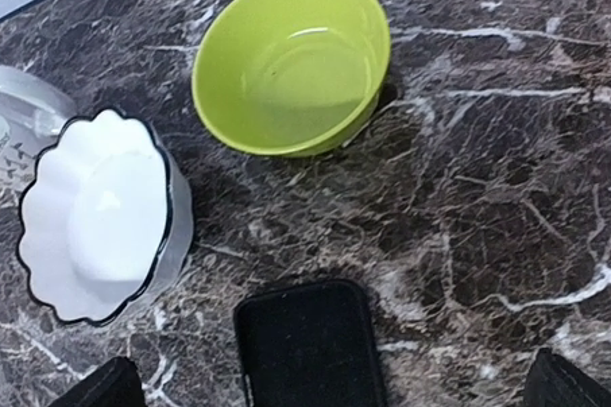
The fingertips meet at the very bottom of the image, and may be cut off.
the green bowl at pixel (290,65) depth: 28.5 cm
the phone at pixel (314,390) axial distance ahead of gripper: 8.6 cm
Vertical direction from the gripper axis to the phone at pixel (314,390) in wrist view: Down
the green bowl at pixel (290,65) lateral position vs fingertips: 2.8 cm left
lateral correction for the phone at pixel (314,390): Left
